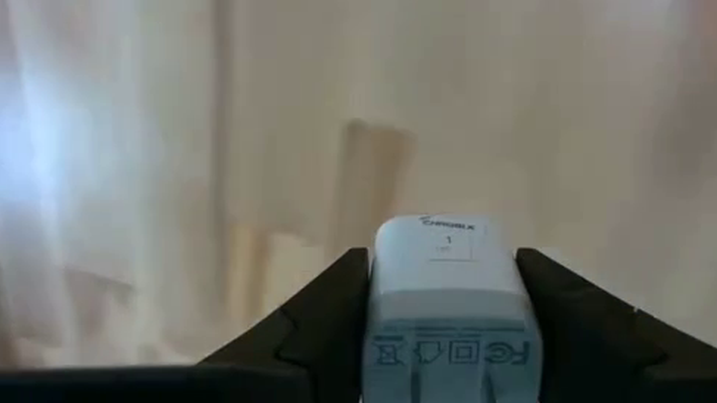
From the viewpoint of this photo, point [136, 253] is 24.1 cm away.
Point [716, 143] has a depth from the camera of 14.5 cm.
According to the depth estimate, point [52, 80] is 21.5 cm from the camera.
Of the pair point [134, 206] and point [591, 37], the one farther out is point [134, 206].
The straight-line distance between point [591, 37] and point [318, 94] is 9.8 cm.
